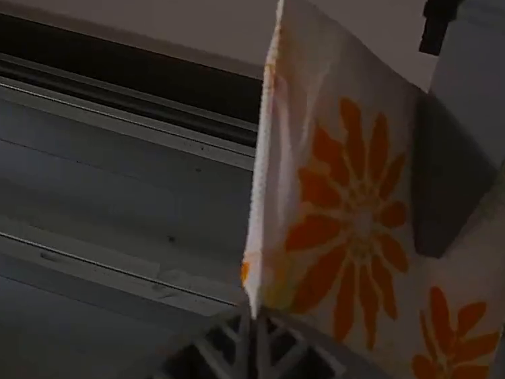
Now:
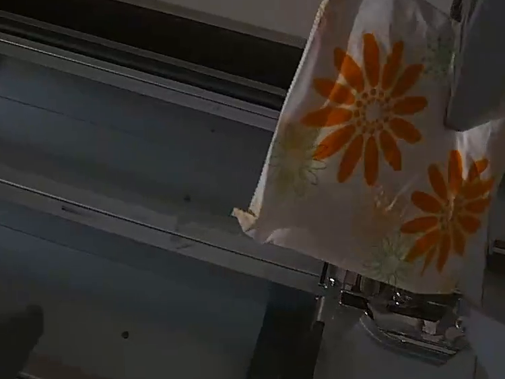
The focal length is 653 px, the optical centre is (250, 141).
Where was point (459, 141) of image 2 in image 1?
moved
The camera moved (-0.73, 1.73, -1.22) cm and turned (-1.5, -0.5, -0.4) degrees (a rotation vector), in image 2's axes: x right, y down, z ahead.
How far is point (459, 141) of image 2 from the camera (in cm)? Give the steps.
Same point in image 1: it moved, so can't triangulate
Estimated depth ≈ 24.9 cm
